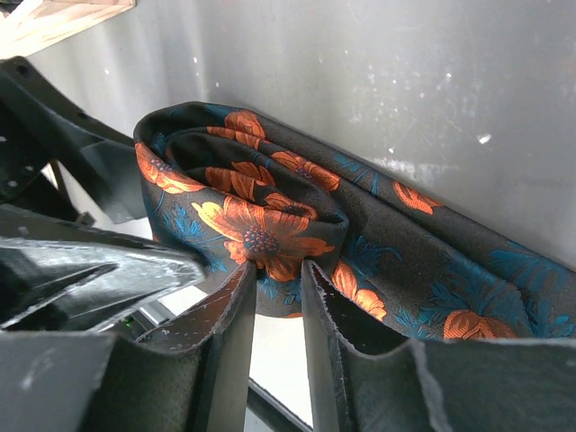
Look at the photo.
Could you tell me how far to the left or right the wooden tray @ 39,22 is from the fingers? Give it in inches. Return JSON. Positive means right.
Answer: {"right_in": -6.3}
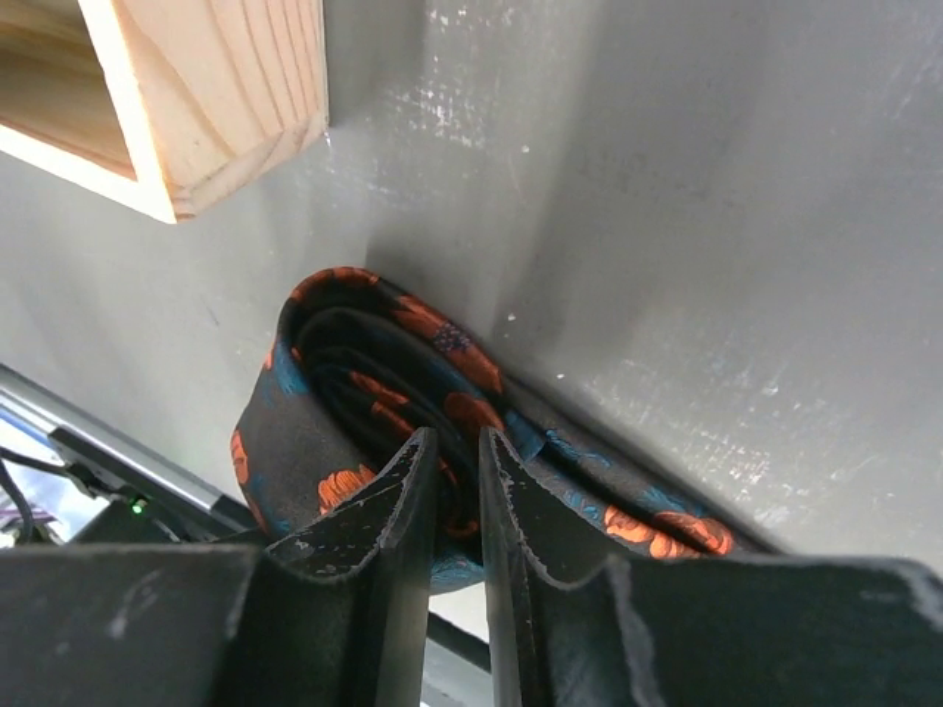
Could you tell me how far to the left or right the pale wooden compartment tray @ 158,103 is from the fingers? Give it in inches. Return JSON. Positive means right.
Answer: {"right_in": -1.8}
